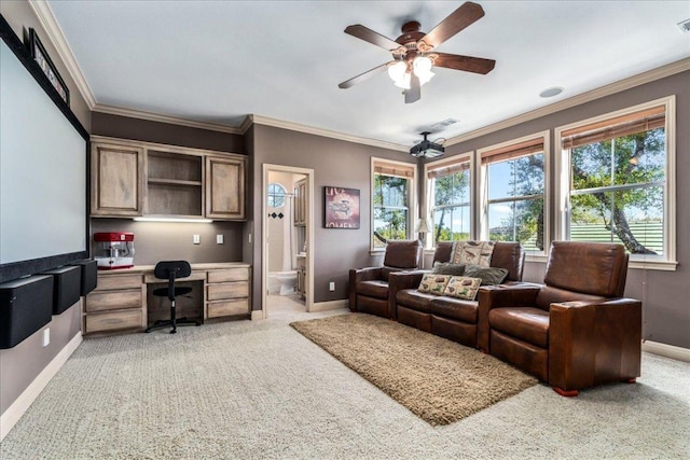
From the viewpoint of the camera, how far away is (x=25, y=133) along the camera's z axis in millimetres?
1757

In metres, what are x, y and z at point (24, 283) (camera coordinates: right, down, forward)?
(-1.55, 0.26, 1.54)

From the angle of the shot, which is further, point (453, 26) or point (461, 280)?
point (461, 280)

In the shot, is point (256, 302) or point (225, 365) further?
point (256, 302)

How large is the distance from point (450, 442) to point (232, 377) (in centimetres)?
170

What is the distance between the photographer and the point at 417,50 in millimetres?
2359

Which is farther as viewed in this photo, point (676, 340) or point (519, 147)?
point (519, 147)

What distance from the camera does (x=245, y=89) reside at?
11.6ft

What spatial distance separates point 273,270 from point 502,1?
19.2ft

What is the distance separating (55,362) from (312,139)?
150 inches

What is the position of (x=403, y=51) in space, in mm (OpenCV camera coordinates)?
(435, -1324, 2363)

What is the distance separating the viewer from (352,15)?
2.34 metres

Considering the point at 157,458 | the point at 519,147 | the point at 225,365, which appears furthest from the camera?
the point at 519,147

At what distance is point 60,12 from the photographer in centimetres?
230

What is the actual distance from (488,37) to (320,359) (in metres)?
3.13

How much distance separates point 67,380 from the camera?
2.51 m

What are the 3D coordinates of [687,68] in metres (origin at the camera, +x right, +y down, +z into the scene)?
(3.15, -1.49, 2.94)

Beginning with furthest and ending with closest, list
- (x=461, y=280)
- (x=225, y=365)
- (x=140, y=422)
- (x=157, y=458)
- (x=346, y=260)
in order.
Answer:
1. (x=346, y=260)
2. (x=461, y=280)
3. (x=225, y=365)
4. (x=140, y=422)
5. (x=157, y=458)

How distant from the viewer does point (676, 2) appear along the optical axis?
7.29 feet

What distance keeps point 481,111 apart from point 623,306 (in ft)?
9.03

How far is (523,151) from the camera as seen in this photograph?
432 cm

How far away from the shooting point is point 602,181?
142 inches

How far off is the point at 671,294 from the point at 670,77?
6.82 ft
